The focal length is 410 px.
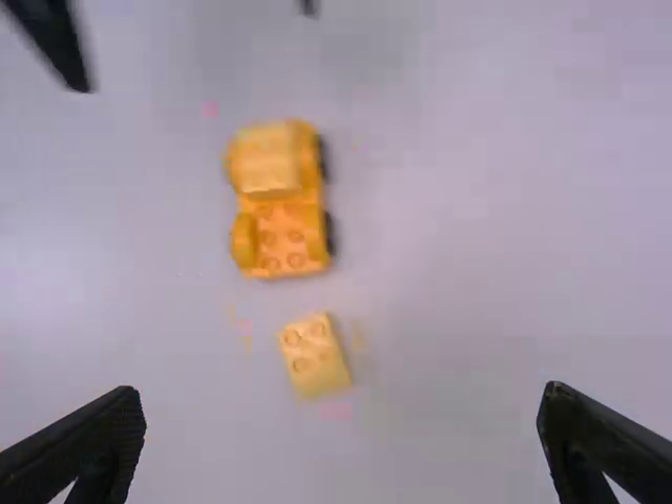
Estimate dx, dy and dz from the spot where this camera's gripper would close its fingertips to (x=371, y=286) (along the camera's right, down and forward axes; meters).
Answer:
(0.021, -0.017, 0.164)

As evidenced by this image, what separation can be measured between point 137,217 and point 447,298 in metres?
0.217

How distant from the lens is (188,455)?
264 mm

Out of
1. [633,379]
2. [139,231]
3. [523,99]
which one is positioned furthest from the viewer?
[139,231]

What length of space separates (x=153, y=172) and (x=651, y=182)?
31.9 centimetres

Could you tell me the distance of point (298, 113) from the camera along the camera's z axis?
27.7 centimetres

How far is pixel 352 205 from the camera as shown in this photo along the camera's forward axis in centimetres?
26.6

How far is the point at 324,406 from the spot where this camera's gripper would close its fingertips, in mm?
171

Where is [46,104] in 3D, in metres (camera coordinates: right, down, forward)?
(-0.218, -0.114, 0.305)

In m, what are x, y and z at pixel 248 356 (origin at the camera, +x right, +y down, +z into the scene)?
(-0.057, 0.064, 0.265)

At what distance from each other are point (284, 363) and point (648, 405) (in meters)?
0.212

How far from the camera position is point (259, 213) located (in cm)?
25.0

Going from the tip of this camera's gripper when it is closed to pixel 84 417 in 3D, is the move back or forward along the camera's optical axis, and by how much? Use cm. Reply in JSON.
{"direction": "back", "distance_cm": 1.9}

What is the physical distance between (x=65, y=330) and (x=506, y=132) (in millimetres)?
324

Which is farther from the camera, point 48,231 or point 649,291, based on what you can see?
point 48,231

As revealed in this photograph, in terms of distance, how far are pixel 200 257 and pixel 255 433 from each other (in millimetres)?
119

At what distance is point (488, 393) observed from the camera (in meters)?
0.243

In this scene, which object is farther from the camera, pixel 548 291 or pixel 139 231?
pixel 139 231

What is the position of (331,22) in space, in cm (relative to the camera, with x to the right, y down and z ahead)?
(-0.4, -16.1, 28.1)

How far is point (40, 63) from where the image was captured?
310 mm

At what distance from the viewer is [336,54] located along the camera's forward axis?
0.912 ft

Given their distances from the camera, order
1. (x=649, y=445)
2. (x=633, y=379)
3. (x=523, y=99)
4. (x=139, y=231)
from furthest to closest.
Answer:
(x=139, y=231) > (x=523, y=99) > (x=633, y=379) > (x=649, y=445)

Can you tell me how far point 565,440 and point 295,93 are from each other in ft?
0.843

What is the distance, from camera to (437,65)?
0.268 metres

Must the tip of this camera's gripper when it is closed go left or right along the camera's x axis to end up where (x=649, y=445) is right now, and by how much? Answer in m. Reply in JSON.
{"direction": "right", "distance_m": 0.048}

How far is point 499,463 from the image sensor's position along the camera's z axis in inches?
9.36

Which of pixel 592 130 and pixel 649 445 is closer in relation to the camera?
pixel 649 445
